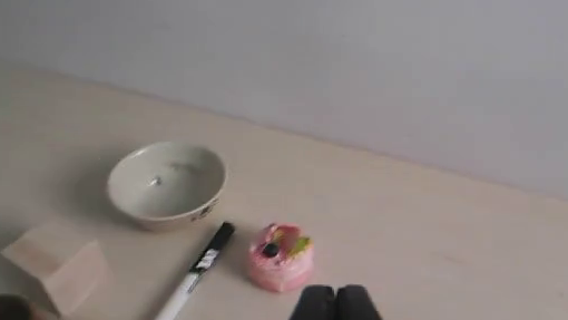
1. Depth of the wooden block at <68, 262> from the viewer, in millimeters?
It's 511mm away.
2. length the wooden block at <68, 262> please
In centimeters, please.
I make the wooden block at <68, 262> about 8.2cm.
